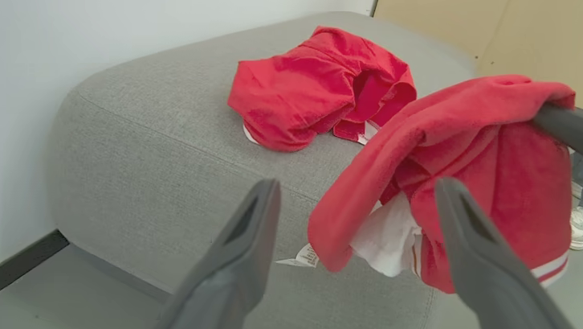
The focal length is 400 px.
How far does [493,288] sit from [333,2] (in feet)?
4.113

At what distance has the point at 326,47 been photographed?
1.463ft

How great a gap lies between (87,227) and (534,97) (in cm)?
54.2

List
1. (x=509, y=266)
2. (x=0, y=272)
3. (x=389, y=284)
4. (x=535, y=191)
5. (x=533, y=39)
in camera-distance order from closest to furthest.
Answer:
(x=509, y=266) < (x=535, y=191) < (x=389, y=284) < (x=0, y=272) < (x=533, y=39)

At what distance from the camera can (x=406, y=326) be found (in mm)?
426

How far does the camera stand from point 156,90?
0.510m

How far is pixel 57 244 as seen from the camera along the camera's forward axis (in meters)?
0.687

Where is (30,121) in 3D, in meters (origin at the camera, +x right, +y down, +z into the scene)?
(-0.329, -0.057, 0.552)

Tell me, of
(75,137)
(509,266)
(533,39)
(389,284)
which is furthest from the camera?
(533,39)

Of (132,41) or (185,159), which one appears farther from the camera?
(132,41)

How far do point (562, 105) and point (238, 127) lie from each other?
34.3cm

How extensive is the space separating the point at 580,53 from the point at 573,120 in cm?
150.5

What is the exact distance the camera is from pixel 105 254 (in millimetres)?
566

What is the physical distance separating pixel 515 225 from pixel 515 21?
58.49 inches

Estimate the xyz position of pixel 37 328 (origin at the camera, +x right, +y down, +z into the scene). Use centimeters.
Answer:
(-33.3, 21.6, 58.9)

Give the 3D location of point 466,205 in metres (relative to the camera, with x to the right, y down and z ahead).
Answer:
(0.041, 0.010, 0.088)

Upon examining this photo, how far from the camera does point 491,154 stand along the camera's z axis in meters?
0.209

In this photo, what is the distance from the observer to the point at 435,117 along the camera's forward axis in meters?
0.196

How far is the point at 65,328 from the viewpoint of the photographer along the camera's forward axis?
59.6 centimetres

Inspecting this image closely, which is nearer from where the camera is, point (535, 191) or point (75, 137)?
point (535, 191)

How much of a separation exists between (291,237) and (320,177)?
0.070m

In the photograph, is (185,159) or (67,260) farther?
(67,260)

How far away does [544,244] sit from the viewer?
204 mm
